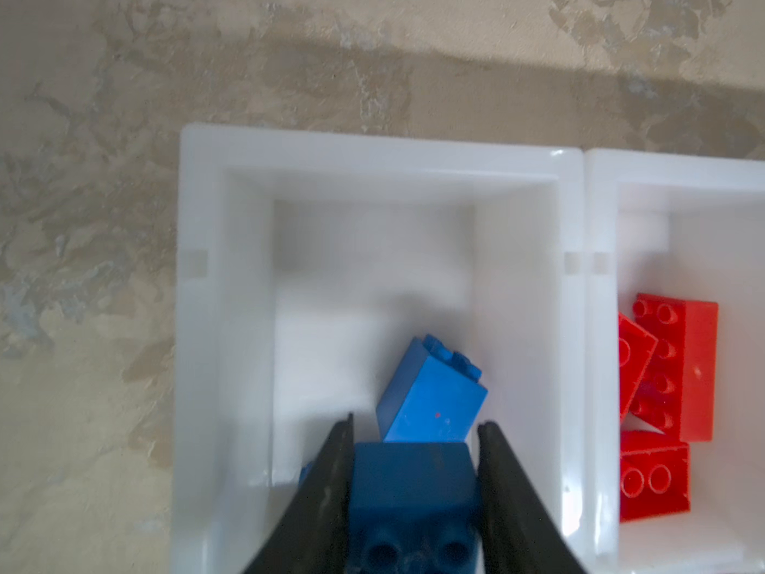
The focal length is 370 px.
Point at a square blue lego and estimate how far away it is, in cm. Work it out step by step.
Pixel: (414, 504)
Opposite edges: (349, 508), (480, 508)
Size in the image = 480 − 349 = 131 px
Real size ≈ 2.7 cm
Depth = focal length × real size ÷ size in the image = 370 × 2.7 ÷ 131 = 7.6 cm
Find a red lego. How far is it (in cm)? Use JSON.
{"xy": [672, 404], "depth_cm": 17.7}
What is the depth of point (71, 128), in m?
0.160
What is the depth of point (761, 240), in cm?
16.6
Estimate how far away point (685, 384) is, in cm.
17.4
